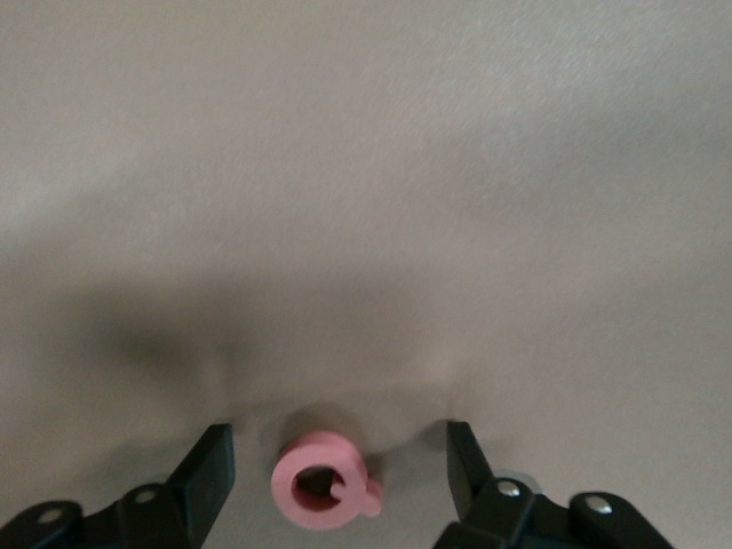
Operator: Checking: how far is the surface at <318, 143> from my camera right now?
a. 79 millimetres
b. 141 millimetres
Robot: b
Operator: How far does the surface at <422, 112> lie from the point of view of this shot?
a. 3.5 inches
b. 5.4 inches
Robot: b
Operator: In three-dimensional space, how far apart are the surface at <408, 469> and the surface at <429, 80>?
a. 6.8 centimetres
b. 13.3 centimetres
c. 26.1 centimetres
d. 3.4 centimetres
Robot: b
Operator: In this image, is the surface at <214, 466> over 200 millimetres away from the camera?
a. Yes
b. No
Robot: b
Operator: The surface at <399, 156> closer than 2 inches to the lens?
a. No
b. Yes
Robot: a
